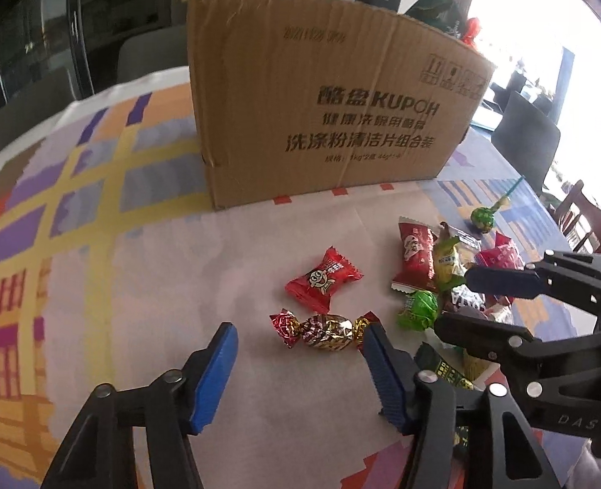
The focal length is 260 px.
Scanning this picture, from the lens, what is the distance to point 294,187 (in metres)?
0.190

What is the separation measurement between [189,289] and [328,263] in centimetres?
8.7

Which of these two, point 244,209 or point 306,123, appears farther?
point 244,209

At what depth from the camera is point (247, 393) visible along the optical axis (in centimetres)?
11.5

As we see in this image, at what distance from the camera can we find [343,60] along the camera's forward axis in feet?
0.363

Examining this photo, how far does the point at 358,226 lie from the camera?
191mm

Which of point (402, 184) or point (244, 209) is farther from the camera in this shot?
point (402, 184)

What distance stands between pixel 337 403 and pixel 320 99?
0.170 m

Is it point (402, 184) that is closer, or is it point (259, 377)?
point (259, 377)

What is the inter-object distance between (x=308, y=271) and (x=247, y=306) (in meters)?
0.045

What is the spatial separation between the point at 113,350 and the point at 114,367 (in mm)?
11

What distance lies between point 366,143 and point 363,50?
75 millimetres

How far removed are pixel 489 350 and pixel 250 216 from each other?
17.1 cm

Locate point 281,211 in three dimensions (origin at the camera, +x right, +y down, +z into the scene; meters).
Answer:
(-0.014, -0.024, 0.189)

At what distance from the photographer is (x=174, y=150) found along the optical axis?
226 millimetres

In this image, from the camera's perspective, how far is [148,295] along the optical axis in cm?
13.8

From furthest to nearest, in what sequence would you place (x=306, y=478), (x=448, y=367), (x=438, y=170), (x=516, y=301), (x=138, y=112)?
(x=138, y=112)
(x=438, y=170)
(x=516, y=301)
(x=448, y=367)
(x=306, y=478)

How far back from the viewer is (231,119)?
0.407 feet

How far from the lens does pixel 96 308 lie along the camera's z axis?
0.126 m

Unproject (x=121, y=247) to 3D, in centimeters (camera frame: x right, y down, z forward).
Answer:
(-13.1, 0.0, 15.5)

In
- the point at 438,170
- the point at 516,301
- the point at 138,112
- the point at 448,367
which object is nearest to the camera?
the point at 448,367

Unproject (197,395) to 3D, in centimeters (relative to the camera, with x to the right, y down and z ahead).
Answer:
(-3.2, 4.6, 6.4)

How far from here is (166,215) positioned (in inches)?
6.92
